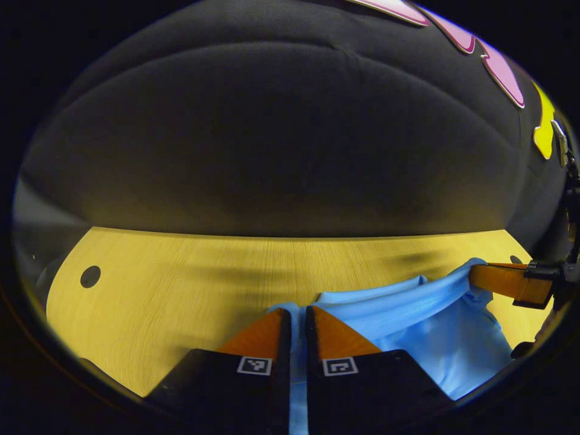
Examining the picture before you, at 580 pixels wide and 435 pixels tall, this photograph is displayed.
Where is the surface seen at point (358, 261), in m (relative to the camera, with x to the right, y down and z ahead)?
(0.086, 0.064, 0.232)

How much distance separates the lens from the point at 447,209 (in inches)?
8.15

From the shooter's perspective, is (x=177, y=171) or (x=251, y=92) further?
(x=177, y=171)

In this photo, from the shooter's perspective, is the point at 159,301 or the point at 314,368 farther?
the point at 159,301

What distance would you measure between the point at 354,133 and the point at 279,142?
5.9 centimetres

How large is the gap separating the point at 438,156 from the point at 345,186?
0.348ft

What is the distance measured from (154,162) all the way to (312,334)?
19.6 cm

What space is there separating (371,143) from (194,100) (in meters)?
0.142

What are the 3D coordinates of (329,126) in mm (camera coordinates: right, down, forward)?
(28, -76, 128)

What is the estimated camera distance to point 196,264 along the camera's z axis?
223 mm

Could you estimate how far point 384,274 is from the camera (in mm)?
215

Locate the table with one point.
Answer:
(168, 284)

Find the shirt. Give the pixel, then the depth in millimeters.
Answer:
(434,338), 121 millimeters

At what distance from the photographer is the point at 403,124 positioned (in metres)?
0.121

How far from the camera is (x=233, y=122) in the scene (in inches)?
4.81

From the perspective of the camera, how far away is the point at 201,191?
6.85 inches

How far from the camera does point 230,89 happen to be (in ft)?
0.329

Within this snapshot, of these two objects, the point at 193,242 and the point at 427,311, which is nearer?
the point at 427,311

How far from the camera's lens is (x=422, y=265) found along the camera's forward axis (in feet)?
0.727
